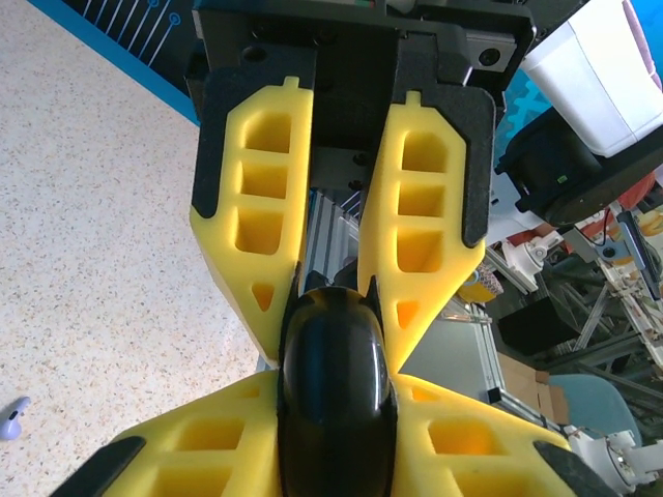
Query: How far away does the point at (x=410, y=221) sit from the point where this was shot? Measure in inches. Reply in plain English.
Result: 3.7 inches from the camera.
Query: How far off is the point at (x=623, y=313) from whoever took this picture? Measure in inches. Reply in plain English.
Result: Around 127.7 inches.
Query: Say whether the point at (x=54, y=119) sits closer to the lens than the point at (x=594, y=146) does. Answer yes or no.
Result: no
